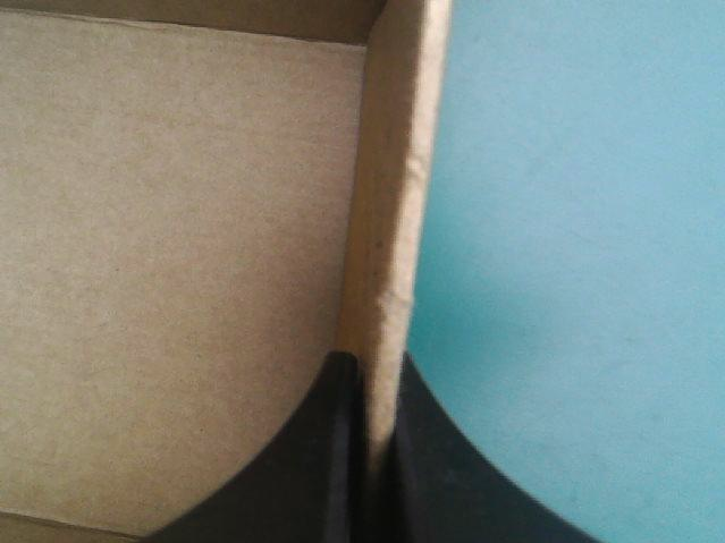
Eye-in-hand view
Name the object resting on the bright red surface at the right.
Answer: The surface at the right is blue, not red.
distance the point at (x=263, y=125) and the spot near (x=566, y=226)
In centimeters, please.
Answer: 10.4 cm
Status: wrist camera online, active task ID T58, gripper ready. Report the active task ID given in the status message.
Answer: T58
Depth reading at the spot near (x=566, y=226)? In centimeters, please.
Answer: 18.4 cm
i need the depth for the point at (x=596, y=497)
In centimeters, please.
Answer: 19.2 cm
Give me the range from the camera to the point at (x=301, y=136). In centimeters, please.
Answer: 18.1 cm
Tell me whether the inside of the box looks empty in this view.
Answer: Yes, the visible part looks empty.
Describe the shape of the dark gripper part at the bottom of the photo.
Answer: Roughly triangular, narrowing toward the top
